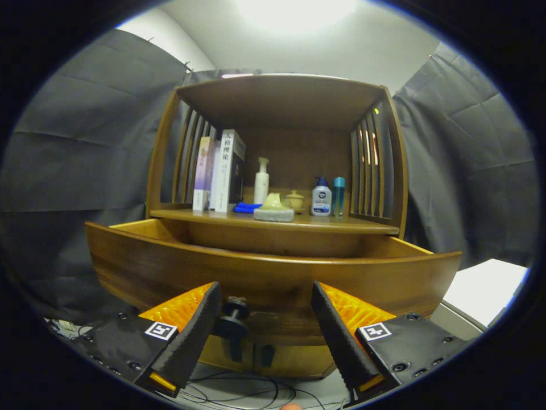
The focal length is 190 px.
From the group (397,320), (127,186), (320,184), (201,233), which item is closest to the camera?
(397,320)

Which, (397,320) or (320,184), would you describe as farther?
(320,184)

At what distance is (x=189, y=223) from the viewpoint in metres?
0.466

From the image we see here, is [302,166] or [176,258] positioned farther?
[302,166]

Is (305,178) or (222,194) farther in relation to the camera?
(305,178)

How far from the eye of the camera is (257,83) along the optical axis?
0.367 metres

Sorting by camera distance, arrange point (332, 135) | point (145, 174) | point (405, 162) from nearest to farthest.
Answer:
point (405, 162), point (332, 135), point (145, 174)

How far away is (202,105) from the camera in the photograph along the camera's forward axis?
466mm

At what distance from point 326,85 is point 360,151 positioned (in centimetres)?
27.5

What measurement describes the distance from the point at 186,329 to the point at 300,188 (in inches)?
24.56

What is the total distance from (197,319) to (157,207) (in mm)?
380

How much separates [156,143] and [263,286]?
1.340ft

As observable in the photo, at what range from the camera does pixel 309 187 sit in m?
0.654

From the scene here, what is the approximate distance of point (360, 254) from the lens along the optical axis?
0.411 m

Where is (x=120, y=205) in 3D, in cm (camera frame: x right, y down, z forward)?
(-74.9, -0.9, 69.4)

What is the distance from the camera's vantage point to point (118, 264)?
0.587 feet

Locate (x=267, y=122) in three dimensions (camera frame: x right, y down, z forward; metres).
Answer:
(-0.021, -0.341, 0.614)

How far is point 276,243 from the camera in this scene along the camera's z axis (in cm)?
44.9

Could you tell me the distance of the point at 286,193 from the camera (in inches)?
26.04

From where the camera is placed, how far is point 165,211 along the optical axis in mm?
380

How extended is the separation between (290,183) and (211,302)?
584 millimetres

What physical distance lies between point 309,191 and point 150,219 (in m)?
0.511

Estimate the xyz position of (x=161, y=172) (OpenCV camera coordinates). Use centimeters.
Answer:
(-26.1, -8.9, 37.6)
